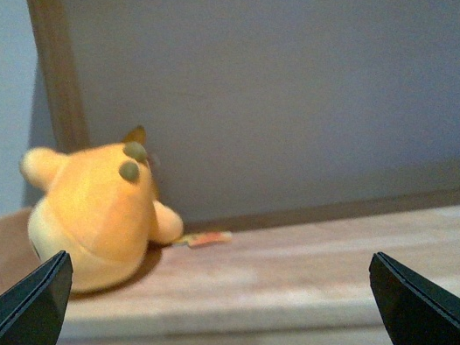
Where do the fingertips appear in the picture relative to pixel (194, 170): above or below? below
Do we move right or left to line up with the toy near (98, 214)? left
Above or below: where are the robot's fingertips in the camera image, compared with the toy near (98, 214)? below
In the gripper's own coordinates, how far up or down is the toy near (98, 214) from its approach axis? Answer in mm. down: 88
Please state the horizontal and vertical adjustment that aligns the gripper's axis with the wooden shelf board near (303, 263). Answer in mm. right: 87; down: 131
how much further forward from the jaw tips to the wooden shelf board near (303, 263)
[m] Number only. 0.144
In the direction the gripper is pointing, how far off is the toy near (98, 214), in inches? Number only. 6.0
